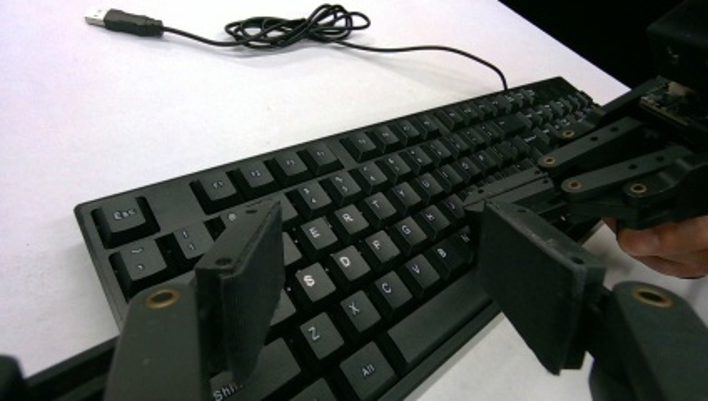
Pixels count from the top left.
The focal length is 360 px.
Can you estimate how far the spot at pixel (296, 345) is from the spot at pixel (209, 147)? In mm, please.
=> 124 millimeters.
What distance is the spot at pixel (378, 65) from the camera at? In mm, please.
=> 321 millimeters.
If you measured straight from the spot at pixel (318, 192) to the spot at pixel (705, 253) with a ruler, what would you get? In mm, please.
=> 193 millimeters.
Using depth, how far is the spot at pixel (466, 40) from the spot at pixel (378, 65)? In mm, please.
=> 159 millimeters.
